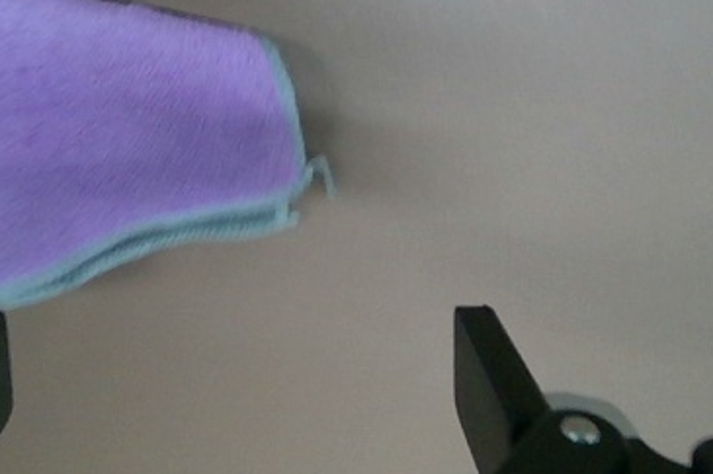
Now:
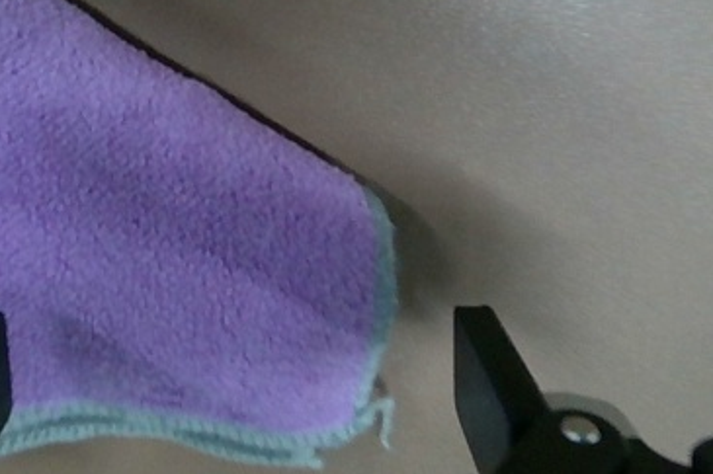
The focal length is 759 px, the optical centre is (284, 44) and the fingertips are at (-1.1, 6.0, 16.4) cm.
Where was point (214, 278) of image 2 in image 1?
[181, 112]
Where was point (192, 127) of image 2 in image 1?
[140, 29]
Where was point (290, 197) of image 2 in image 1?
[210, 52]
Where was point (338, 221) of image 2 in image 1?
[243, 54]
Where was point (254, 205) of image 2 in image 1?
[190, 62]
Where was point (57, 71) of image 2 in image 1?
[51, 21]
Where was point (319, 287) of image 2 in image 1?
[244, 96]
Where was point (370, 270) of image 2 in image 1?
[272, 78]
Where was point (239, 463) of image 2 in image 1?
[246, 240]
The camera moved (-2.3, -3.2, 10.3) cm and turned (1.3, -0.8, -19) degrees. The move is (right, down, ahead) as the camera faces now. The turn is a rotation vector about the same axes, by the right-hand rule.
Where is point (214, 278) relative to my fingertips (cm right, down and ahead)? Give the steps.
Same point in image 1: (181, 112)
Lens distortion: small
With the camera's turn undone = (181, 112) rotated by (-1.3, 0.8, 19) degrees = (172, 93)
Shift in y = 93 - 278 = -185 px
Pixels from centre = 93 - 44 = 49 px
Depth = (focal length · move down - pixels from centre · move ahead) / shift = (759 · (-3.2) - 49 · 10.3) / (-185) = (-2428.8 - 504.7) / (-185) = -2933.5 / (-185) = 15.9 cm
Right of the camera = (x - centre x) · depth / focal length = (214 - 284) · 15.9 / 759 = -1.5 cm
Down from the camera = (y - centre y) · depth / focal length = (278 - 44) · 15.9 / 759 = 4.9 cm
From the fingertips = (right, down, depth) - fingertips = (-1.5, 4.9, 15.9) - (-1.1, 6.0, 16.4) = (-0.4, -1.1, -0.5) cm
Between the fingers? maybe
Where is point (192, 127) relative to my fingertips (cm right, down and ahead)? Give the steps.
Same point in image 1: (140, 29)
Lens distortion: small
With the camera's turn undone = (140, 29) rotated by (-1.3, 0.8, 19) degrees = (161, 2)
Shift in y = 2 - 127 = -125 px
Pixels from centre = 2 - 44 = -42 px
Depth = (focal length · move down - pixels from centre · move ahead) / shift = (759 · (-3.2) - (-42) · 10.3) / (-125) = (-2428.8 - (-432.6)) / (-125) = -1996.2 / (-125) = 16.0 cm
Right of the camera = (x - centre x) · depth / focal length = (192 - 284) · 16.0 / 759 = -1.9 cm
Down from the camera = (y - centre y) · depth / focal length = (127 - 44) · 16.0 / 759 = 1.7 cm
From the fingertips = (right, down, depth) - fingertips = (-1.9, 1.7, 16.0) - (-1.1, 6.0, 16.4) = (-0.8, -4.3, -0.4) cm
Between the fingers? no
